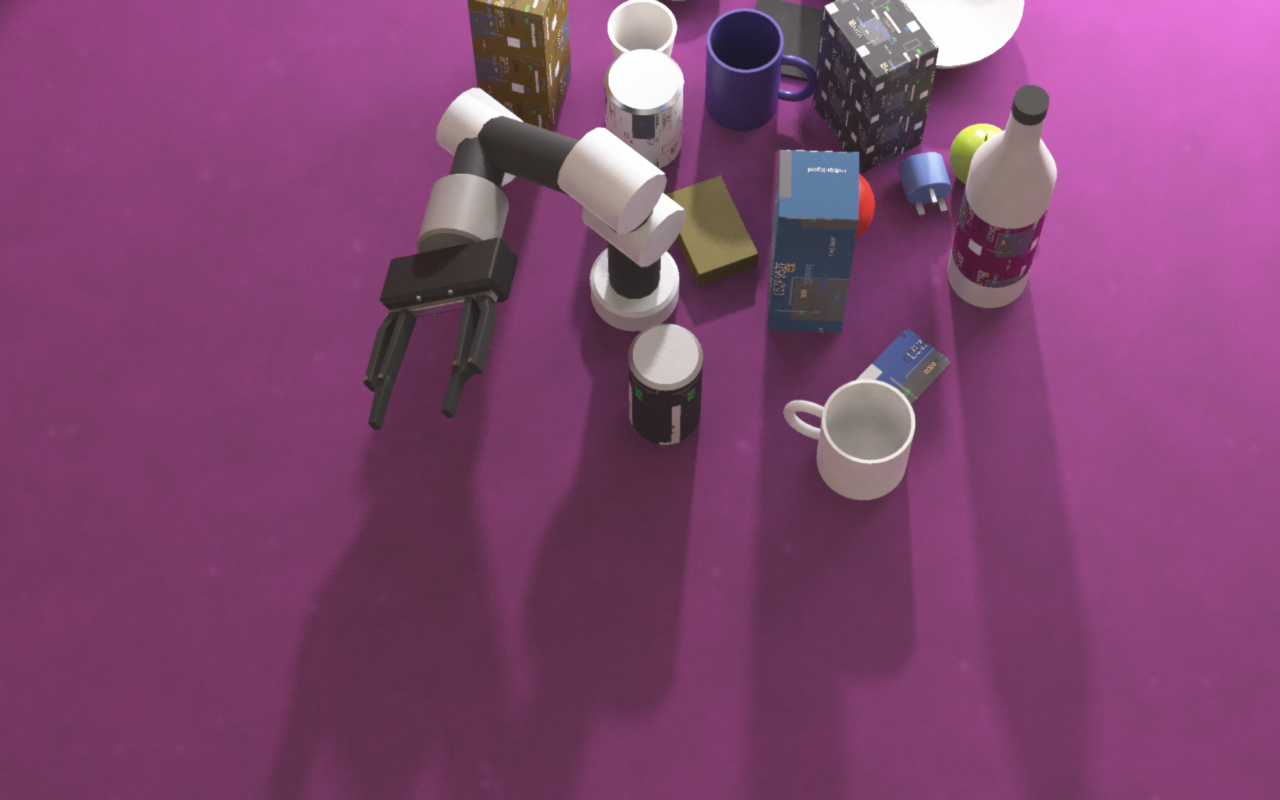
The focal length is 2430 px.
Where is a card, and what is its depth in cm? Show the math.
Pixel: (907, 365)
Opposite edges: (884, 352), (923, 390)
Apparent span = sqrt((923 - 884)^2 + (390 - 352)^2) = 54 px
Actual span: about 5.2 cm
Depth = focal length * actual span / apparent span = 2430 * 5.2 / 54 = 234.0 cm
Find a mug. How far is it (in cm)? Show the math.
Pixel: (860, 437)
Opposite edges: (835, 391), (894, 486)
Apparent span = sqrt((894 - 835)^2 + (486 - 391)^2) = 112 px
Actual span: about 10.1 cm
Depth = focal length * actual span / apparent span = 2430 * 10.1 / 112 = 219.1 cm
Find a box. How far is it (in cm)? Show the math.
Pixel: (713, 232)
Opposite edges: (679, 244), (740, 216)
Apparent span = sqrt((740 - 679)^2 + (244 - 216)^2) = 67 px
Actual span: about 6.5 cm
Depth = focal length * actual span / apparent span = 2430 * 6.5 / 67 = 235.7 cm
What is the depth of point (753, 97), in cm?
233.4
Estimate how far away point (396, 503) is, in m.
2.215
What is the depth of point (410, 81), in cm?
241.4
